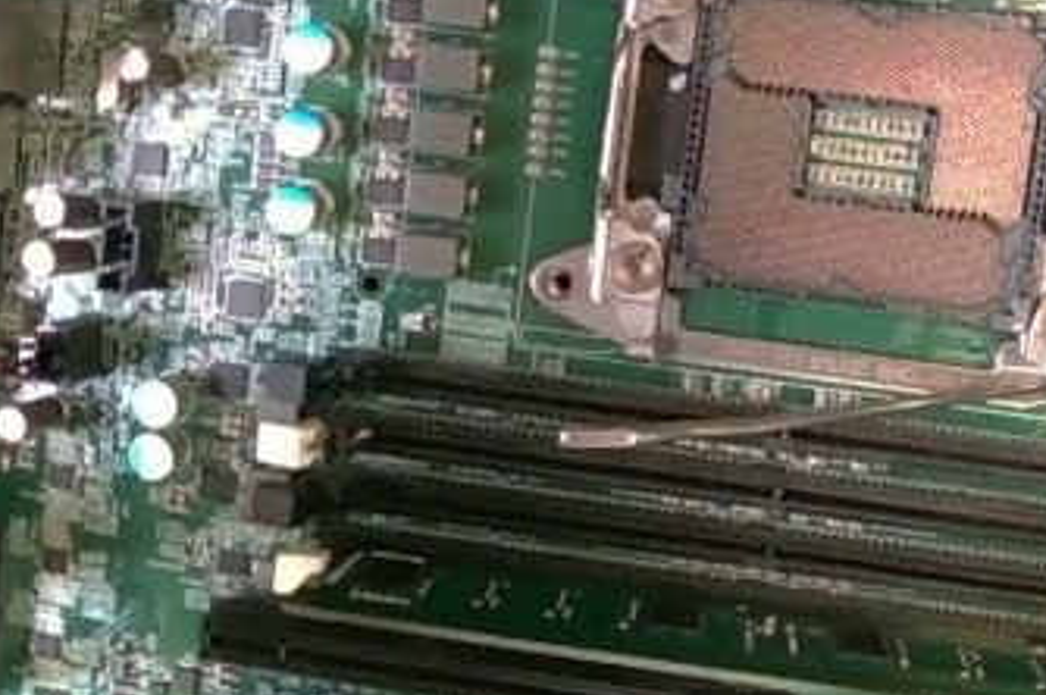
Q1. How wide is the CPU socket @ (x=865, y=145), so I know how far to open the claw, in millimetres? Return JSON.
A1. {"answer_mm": 58}

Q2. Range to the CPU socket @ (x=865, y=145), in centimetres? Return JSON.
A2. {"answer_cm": 20.3}

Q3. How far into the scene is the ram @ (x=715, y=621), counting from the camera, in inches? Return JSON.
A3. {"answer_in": 7.9}

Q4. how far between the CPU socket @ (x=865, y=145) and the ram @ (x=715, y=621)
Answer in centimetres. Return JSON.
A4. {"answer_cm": 8.2}

